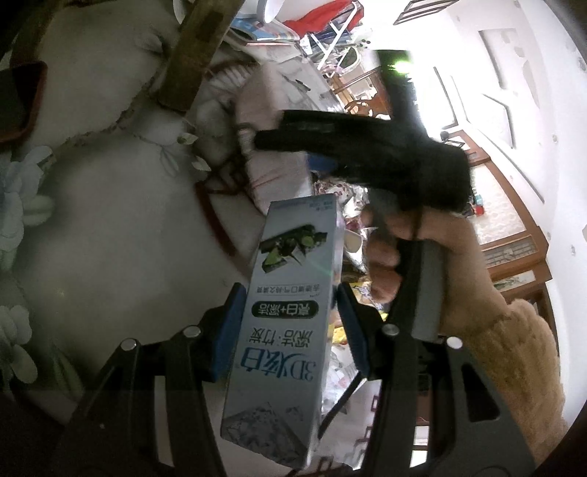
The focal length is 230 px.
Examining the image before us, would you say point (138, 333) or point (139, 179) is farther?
point (139, 179)

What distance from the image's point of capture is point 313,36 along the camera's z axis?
777mm

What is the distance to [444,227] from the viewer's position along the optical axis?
4.01 inches

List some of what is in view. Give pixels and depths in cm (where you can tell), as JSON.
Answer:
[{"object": "pale floral tablecloth", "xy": [128, 206], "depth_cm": 12.8}, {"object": "fuzzy tan knitted sleeve", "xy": [514, 349]}, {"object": "tall grey-blue cardboard toothpaste box", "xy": [290, 312], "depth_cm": 9.9}]

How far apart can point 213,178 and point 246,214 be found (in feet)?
0.16

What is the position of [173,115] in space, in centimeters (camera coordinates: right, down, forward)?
(-11.1, -10.7, 17.0)

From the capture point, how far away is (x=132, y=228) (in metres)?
0.13

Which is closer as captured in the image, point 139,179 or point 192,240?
point 139,179

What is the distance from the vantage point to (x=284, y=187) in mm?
196

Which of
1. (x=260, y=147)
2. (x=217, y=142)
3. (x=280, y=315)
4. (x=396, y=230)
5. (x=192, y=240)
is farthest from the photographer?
(x=217, y=142)

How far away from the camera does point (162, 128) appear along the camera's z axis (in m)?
0.16

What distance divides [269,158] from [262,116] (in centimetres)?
3.7

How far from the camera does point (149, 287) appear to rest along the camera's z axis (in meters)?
0.13

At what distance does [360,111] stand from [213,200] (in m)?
1.23

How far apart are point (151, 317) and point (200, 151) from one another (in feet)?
0.49

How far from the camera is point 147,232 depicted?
0.14m

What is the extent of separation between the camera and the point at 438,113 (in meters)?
3.96

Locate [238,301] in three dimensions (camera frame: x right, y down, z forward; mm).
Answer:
(-25, 33, 101)
